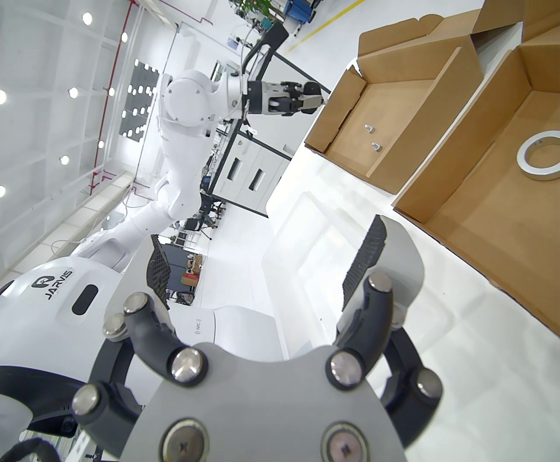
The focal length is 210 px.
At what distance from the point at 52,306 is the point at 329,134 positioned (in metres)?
0.69

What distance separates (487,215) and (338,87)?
18.24 inches

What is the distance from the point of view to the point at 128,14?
422.4cm

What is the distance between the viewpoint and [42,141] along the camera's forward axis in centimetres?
374.5

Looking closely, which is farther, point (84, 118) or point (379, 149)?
point (84, 118)

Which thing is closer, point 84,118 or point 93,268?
point 93,268

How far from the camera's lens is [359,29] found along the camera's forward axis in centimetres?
204.5

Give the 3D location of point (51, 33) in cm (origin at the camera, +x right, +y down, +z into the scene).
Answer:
(-342.3, -306.1, 292.1)

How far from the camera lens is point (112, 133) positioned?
5238 mm

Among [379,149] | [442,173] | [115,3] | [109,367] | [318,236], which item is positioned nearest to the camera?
[109,367]

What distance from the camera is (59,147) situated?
419.8 cm

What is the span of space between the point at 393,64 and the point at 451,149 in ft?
0.96

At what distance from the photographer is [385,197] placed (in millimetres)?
362

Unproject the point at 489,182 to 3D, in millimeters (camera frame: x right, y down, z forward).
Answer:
(264, -50, 226)

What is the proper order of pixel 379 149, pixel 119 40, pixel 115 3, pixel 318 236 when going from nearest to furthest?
pixel 379 149
pixel 318 236
pixel 115 3
pixel 119 40

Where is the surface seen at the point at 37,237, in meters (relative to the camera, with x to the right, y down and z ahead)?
(-5.053, 0.287, 4.419)

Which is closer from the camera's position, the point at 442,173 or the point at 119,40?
the point at 442,173

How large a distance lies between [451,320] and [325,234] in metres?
0.28

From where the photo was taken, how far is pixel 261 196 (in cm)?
126.7

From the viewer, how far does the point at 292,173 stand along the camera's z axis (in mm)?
759

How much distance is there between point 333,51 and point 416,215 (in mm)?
3080

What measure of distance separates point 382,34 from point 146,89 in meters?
6.25

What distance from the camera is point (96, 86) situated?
14.676 feet
